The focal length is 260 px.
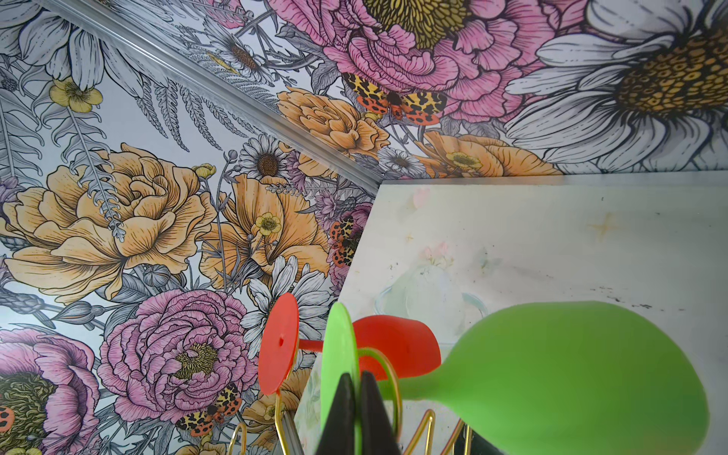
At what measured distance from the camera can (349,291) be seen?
2.353 feet

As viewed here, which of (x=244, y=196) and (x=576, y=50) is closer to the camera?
(x=576, y=50)

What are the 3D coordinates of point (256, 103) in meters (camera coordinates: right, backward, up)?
(-0.234, -0.594, 0.300)

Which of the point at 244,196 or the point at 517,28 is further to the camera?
the point at 244,196

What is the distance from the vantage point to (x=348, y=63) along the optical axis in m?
0.344

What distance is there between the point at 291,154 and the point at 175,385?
0.625 m

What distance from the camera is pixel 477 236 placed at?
1.443 feet

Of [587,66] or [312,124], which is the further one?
[312,124]

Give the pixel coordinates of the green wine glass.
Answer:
[570, 374]

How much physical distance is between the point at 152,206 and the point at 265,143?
282mm

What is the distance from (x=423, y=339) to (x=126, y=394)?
730 mm

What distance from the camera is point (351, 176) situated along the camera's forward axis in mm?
764

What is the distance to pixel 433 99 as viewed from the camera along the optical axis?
0.340 meters

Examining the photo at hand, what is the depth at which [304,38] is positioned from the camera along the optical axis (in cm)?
33.4

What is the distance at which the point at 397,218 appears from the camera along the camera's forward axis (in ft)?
2.094

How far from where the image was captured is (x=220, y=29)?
0.390 meters

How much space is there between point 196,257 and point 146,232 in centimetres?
10.8

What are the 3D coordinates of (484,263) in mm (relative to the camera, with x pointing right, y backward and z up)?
(209, -415, -35)
